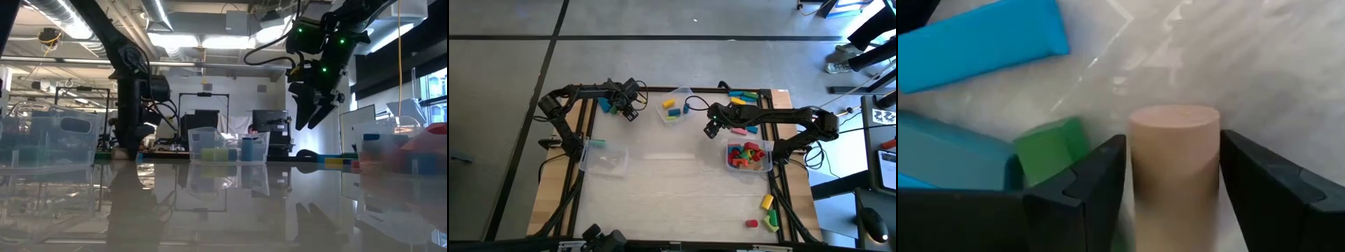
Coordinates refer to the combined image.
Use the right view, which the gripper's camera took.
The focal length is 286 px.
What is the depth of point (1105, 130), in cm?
12.0
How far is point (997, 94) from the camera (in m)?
0.128
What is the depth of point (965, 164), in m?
0.120
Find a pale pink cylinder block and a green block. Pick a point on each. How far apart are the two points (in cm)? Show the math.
Pale pink cylinder block: at (1174, 154), depth ≈ 8.7 cm
Green block: at (1051, 149), depth ≈ 11.0 cm
Difference in the image plane ≈ 4.5 cm
Depth difference = 11.0 − 8.7 = 2.3 cm
Straight-line distance = √(difference in the image plane² + depth difference²) = √(4.5² + 2.3²) = 5.1 cm
